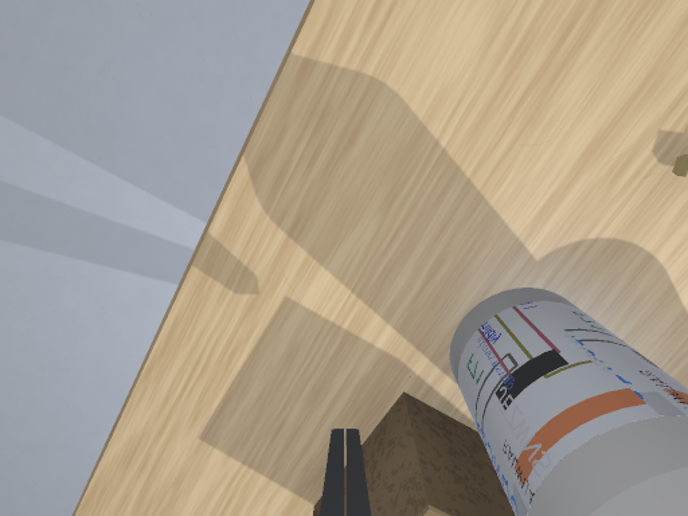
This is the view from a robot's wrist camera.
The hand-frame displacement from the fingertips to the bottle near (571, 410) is 61 millimetres right, 33 millimetres up and 25 millimetres back.
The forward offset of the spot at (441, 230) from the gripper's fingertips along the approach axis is 48 millimetres.
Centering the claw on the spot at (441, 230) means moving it 41 millimetres right and 63 millimetres up.
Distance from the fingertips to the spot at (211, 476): 111 millimetres.
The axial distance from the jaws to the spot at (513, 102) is 49 millimetres.
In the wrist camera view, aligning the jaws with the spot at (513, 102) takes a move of 65 millimetres right and 114 millimetres up.
